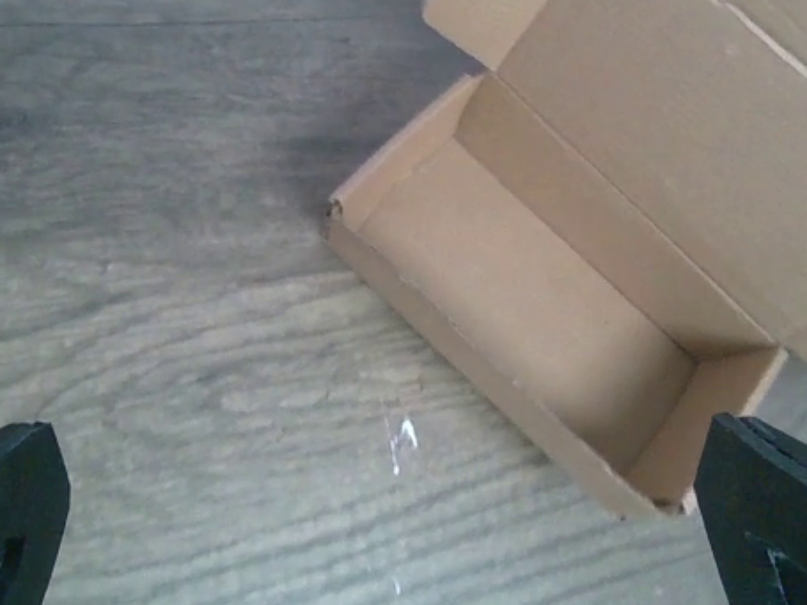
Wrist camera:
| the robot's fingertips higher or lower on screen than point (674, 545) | higher |
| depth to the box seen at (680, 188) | 0.292 metres |
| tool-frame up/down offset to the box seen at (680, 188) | 0.044 metres down |
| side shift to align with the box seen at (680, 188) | 0.127 metres to the right |
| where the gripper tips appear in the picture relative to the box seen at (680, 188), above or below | below |
